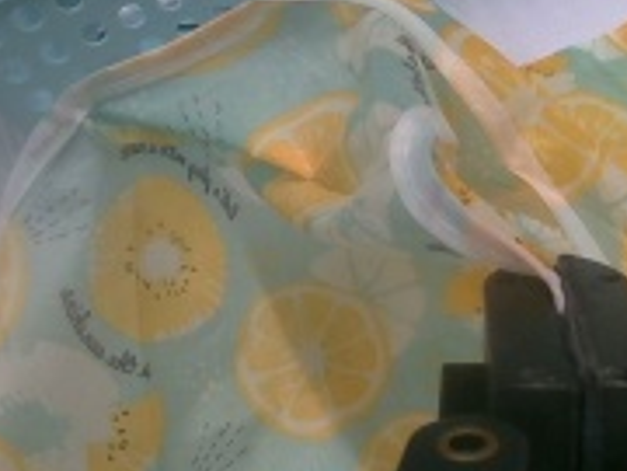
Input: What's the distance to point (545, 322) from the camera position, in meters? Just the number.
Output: 0.097
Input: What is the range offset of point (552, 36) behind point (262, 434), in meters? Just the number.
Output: 0.069
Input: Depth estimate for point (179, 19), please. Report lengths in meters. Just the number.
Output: 0.306
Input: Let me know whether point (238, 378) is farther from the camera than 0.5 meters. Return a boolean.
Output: False
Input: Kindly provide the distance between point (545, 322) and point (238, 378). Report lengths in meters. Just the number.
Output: 0.152
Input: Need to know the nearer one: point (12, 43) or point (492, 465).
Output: point (492, 465)
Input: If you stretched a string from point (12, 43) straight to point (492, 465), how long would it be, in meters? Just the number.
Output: 0.267
